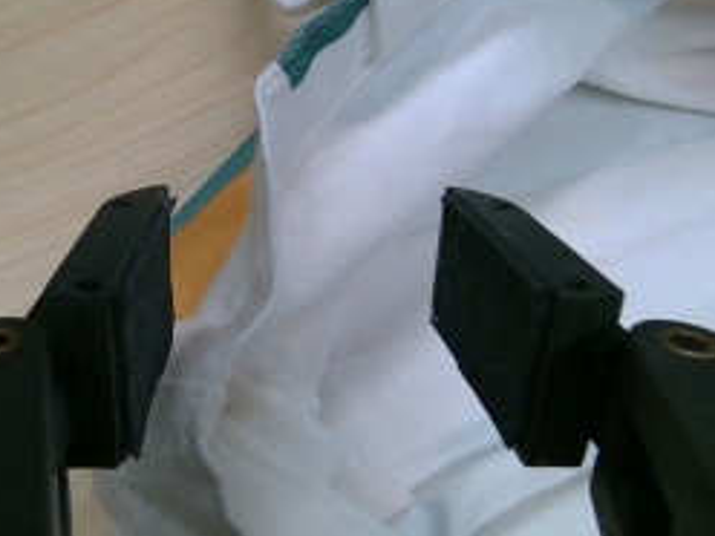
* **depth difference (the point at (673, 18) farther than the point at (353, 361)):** 4.2 cm.
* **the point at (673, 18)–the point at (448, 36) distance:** 11.4 cm.
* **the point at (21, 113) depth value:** 22.9 cm.
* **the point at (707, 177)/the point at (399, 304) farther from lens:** The point at (707, 177).
